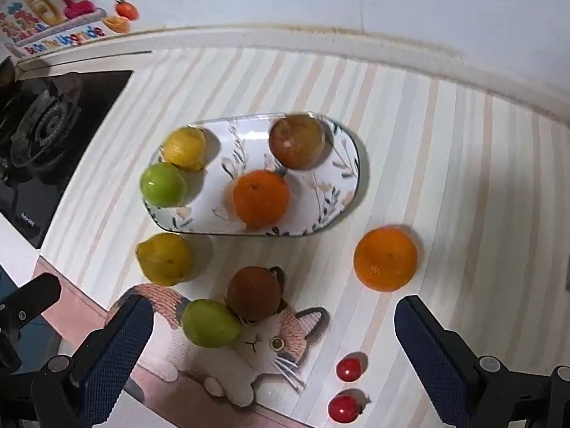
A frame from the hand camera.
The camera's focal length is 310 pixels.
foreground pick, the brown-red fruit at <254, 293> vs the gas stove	The brown-red fruit.
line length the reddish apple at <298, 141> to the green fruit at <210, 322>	8.1 in.
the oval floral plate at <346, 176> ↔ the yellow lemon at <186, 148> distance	7.6 in.
